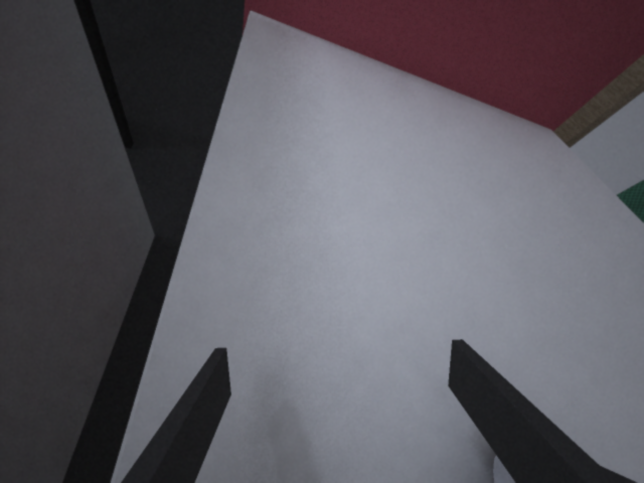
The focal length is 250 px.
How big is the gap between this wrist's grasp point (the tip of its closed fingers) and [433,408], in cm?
10.7

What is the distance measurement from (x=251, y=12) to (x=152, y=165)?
1041mm

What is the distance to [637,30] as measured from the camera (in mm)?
534

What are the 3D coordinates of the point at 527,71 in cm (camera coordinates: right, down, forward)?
(48.3, -39.8, 58.8)

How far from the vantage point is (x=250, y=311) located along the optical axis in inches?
6.58

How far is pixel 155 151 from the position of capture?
1.283m

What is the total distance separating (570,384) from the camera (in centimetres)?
22.2

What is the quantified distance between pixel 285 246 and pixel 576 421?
0.906 ft

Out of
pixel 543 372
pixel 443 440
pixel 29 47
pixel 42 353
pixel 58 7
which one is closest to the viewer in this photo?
pixel 443 440

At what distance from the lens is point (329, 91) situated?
1.276 feet

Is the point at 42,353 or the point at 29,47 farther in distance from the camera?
the point at 42,353

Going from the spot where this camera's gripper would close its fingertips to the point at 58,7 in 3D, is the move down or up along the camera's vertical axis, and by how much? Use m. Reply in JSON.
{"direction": "up", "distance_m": 0.454}

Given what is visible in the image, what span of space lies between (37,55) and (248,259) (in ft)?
1.788

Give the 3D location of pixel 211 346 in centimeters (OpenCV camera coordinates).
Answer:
(-6.5, 6.2, 14.9)

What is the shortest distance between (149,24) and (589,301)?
291.0 cm

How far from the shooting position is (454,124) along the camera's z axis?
0.488 meters

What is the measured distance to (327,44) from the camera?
19.72 inches

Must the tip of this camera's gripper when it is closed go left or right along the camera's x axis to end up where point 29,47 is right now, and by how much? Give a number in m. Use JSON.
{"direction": "left", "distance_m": 0.456}

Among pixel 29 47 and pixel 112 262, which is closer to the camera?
pixel 29 47

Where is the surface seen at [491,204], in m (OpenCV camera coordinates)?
(0.242, -0.052, 0.358)

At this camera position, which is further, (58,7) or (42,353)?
(42,353)

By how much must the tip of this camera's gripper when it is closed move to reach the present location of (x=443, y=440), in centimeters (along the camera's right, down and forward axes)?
(7.0, 7.2, 5.0)

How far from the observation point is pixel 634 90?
5.607 ft

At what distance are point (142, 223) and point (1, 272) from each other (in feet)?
1.788

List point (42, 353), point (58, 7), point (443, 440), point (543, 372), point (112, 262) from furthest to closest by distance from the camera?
1. point (112, 262)
2. point (42, 353)
3. point (58, 7)
4. point (543, 372)
5. point (443, 440)

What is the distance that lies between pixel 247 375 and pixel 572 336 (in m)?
0.323

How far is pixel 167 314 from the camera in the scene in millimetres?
150
